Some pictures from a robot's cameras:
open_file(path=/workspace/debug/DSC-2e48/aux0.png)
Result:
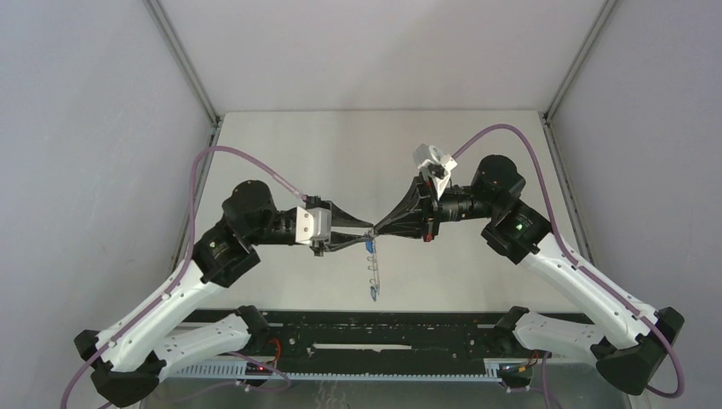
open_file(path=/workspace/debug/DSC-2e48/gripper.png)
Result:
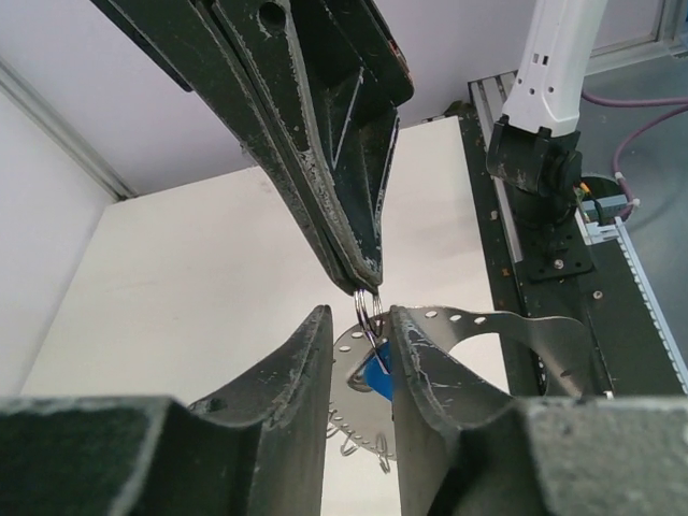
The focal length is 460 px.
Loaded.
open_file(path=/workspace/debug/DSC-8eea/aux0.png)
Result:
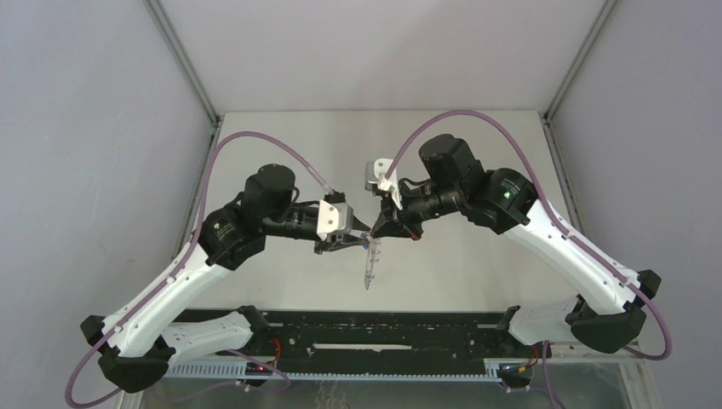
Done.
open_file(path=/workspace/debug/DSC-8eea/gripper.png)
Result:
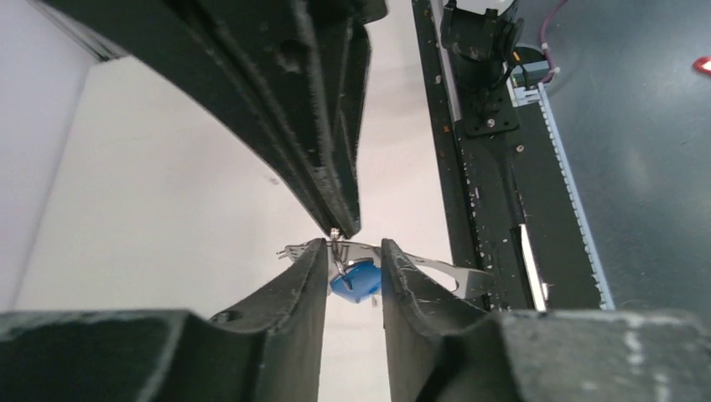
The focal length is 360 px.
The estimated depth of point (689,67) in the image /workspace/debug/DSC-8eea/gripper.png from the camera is 47.1 centimetres.
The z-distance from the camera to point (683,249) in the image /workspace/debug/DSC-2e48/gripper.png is 48.2 centimetres.
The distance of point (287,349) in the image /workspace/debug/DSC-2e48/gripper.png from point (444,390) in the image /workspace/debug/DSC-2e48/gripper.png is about 4.0 centimetres.
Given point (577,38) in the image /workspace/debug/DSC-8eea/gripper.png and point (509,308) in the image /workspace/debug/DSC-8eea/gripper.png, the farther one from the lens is point (577,38) in the image /workspace/debug/DSC-8eea/gripper.png.
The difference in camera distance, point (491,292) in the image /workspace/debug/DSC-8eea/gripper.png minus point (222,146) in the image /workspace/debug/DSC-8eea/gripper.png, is -18.5 centimetres.
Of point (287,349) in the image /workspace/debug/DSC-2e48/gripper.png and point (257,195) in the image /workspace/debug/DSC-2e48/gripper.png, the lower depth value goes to point (287,349) in the image /workspace/debug/DSC-2e48/gripper.png.
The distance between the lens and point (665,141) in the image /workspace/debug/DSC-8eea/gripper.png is 44.3 centimetres.
